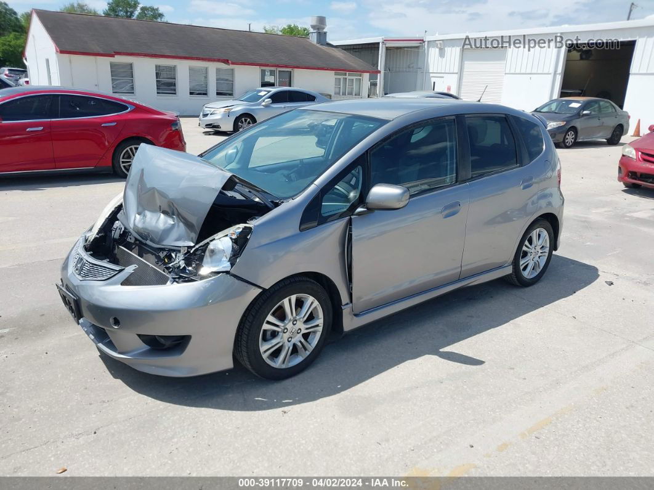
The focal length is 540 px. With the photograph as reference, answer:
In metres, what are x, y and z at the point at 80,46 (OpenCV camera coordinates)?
(-10.45, -8.40, 22.69)

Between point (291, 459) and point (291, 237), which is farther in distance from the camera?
point (291, 237)

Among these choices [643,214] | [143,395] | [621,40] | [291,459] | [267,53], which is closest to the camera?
[291,459]

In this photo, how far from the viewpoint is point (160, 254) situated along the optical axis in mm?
3420

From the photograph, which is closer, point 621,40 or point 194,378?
point 194,378

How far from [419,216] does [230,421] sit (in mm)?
1918

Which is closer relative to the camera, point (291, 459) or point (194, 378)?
point (291, 459)

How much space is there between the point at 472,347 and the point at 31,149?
25.9ft

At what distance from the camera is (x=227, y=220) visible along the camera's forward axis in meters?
3.51

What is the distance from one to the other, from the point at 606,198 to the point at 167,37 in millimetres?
23244

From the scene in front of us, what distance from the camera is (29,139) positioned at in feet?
28.4

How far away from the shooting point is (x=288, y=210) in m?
3.37

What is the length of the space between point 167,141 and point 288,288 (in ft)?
24.8

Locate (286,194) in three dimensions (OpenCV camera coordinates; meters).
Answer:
(-0.27, -0.34, 3.60)

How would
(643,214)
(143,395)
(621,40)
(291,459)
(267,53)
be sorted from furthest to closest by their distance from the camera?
(267,53) → (621,40) → (643,214) → (143,395) → (291,459)

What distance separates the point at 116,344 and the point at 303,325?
1.15m

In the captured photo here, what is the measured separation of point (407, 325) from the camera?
4363mm

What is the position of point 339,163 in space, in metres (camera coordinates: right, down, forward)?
(0.09, -0.55, 3.62)

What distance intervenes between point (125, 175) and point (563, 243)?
24.9 ft

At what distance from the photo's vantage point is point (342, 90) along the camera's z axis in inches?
1264

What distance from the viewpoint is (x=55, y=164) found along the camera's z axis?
8.97 m

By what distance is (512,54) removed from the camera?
92.0 ft

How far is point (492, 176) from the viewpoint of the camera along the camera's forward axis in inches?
177
